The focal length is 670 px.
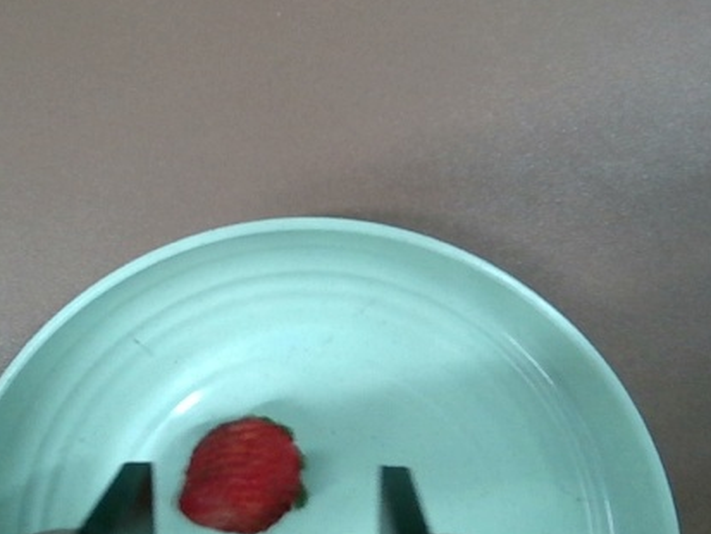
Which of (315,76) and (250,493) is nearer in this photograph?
(250,493)

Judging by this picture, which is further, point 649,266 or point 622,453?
point 649,266

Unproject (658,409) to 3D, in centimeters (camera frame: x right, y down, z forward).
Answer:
(9.2, 4.3, 20.9)

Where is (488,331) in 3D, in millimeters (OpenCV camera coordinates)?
(37, 18, 191)

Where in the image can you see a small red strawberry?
(245, 474)

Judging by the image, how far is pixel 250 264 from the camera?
0.602 ft

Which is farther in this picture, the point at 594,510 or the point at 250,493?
the point at 594,510

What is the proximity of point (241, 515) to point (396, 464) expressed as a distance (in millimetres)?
53

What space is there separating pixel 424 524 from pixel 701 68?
0.166 m

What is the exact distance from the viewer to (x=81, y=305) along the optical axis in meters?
0.168

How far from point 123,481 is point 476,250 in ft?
0.392

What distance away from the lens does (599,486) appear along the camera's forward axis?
0.191 metres

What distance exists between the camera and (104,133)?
19.7 centimetres

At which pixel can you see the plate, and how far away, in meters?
(506, 386), 0.195 meters

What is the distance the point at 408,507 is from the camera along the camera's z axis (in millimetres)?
137

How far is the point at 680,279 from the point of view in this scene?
0.211 metres

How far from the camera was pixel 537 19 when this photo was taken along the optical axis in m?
0.208

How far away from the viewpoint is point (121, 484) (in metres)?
0.140

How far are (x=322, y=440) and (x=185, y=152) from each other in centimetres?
9.5
